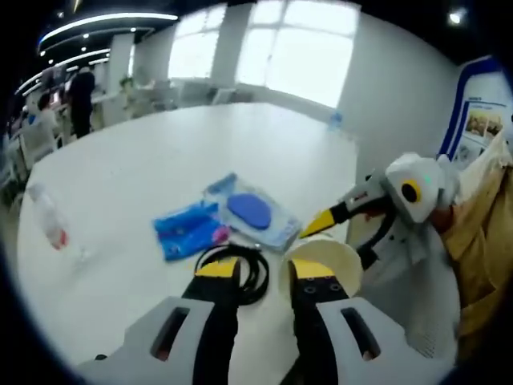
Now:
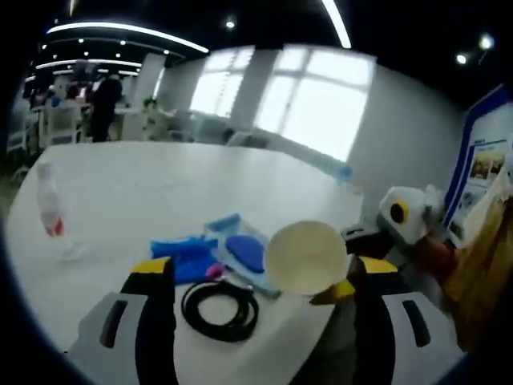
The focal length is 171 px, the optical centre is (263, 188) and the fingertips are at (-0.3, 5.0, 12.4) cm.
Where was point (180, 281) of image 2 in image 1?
[190, 251]
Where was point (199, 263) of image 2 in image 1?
[204, 230]
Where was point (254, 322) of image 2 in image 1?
[267, 280]
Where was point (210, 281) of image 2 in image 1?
[218, 246]
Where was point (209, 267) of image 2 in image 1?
[214, 232]
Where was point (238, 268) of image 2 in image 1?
[242, 227]
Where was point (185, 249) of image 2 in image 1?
[188, 220]
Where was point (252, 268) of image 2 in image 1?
[256, 225]
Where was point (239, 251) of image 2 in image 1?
[240, 211]
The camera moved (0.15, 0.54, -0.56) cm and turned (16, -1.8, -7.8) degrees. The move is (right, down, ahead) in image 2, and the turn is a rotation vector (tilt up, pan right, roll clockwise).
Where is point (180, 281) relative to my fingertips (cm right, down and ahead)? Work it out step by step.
In image 1: (190, 251)
Lens distortion: too large to triangulate
Depth by eye ≈ 22.2 cm
Right of the camera ≈ -13.4 cm
Down from the camera ≈ 15.0 cm
Offset = (right, down, depth) - fingertips = (-13.4, 15.0, 22.2) - (-0.3, 5.0, 12.4) = (-13.1, 10.0, 9.8) cm
Between the fingers? no
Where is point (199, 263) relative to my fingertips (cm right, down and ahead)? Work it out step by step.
In image 1: (204, 230)
Lens distortion: too large to triangulate
Depth by eye ≈ 26.5 cm
Right of the camera ≈ -11.2 cm
Down from the camera ≈ 13.2 cm
Offset = (right, down, depth) - fingertips = (-11.2, 13.2, 26.5) - (-0.3, 5.0, 12.4) = (-10.9, 8.2, 14.1) cm
Between the fingers? no
